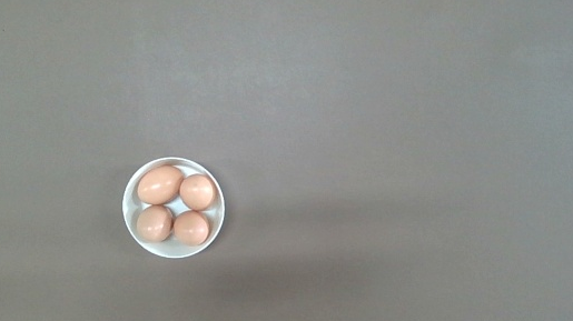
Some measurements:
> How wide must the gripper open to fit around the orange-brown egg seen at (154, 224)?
4.0 centimetres
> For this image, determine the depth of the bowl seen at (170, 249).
51.4 centimetres
